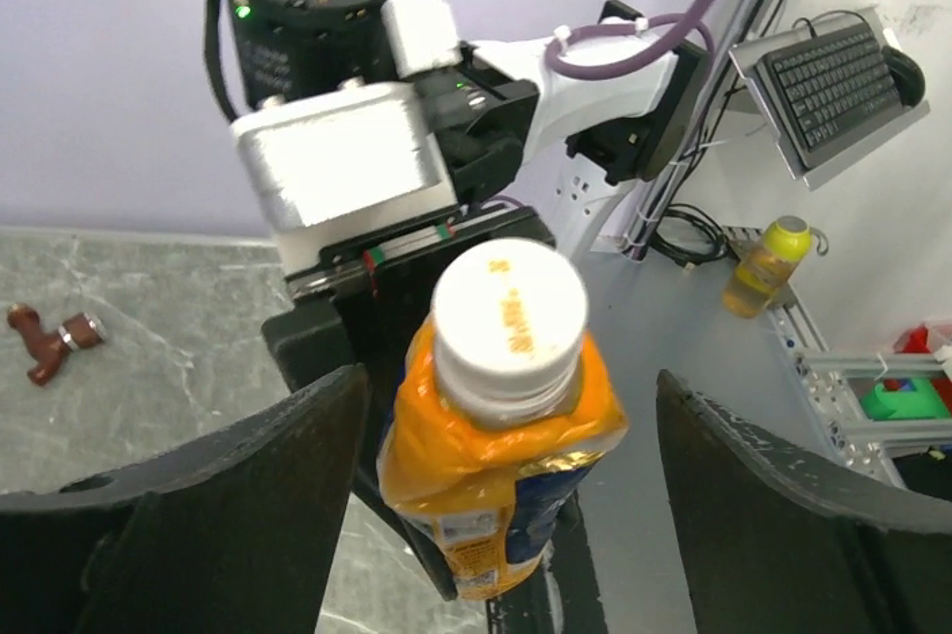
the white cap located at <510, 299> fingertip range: 0.04 m
